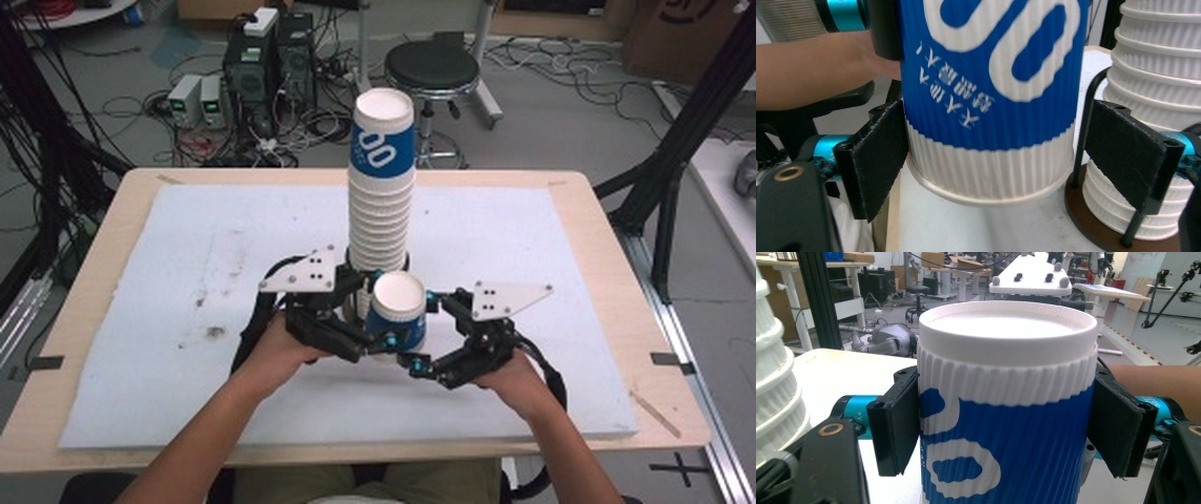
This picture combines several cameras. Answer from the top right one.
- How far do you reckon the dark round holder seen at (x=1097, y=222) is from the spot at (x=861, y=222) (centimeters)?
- 29.1 centimetres
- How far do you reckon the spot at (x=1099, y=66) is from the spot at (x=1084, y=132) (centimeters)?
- 39.8 centimetres
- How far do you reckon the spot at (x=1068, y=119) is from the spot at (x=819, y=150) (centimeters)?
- 8.6 centimetres
